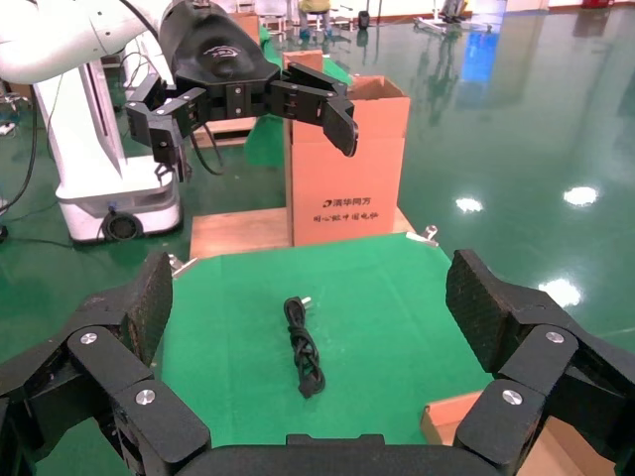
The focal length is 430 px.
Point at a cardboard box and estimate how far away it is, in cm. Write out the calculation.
Pixel: (344, 187)
Endpoints: (289, 162), (402, 159)
Size in pixels = sqrt((402 - 289)^2 + (162 - 159)^2) = 113 px
Physical size: about 40.9 cm
Distance = focal length * physical size / size in pixels = 430 * 40.9 / 113 = 155.6 cm
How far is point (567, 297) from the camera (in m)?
1.724
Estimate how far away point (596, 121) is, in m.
3.179
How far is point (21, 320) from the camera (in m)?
1.817
